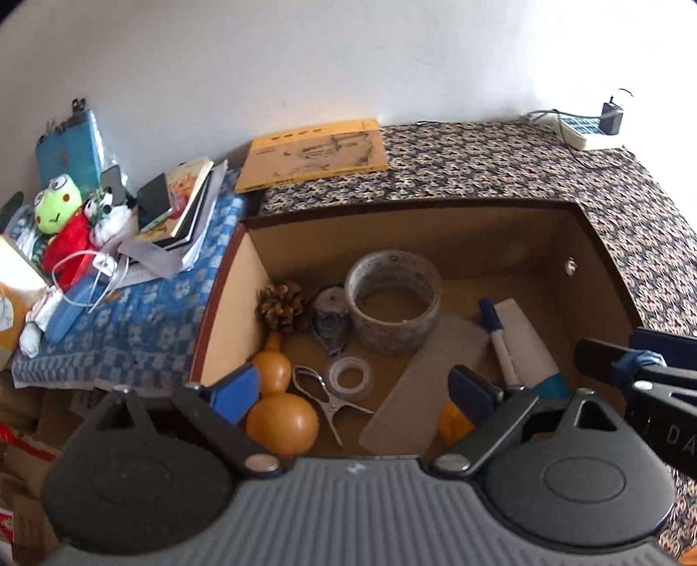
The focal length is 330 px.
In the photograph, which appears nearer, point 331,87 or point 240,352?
point 240,352

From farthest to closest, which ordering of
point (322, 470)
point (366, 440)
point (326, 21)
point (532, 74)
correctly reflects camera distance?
point (532, 74)
point (326, 21)
point (366, 440)
point (322, 470)

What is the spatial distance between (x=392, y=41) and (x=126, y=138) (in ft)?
1.952

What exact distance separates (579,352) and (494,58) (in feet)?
1.949

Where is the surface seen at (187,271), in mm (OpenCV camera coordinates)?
(-249, -27, 422)

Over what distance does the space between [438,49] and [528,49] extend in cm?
18.8

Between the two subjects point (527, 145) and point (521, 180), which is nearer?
point (521, 180)

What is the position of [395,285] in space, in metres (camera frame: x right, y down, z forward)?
(0.036, -0.005, 0.328)

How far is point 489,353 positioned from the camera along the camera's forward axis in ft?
0.898

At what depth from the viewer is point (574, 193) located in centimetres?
41.4

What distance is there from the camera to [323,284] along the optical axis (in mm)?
336

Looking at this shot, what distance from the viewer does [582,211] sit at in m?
0.241

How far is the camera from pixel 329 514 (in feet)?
0.150

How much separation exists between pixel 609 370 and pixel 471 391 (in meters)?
0.070

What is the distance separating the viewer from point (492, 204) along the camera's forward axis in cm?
26.0

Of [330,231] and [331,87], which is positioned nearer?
[330,231]

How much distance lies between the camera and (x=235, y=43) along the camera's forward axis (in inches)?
16.84

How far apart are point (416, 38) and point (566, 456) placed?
625 mm

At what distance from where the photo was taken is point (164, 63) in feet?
1.395

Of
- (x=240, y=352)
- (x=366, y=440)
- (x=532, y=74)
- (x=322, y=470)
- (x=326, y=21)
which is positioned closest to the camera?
(x=322, y=470)

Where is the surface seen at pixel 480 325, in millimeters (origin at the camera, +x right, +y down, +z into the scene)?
(115, 34, 294)

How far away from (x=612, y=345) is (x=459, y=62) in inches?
22.98

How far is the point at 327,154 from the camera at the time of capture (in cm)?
51.3
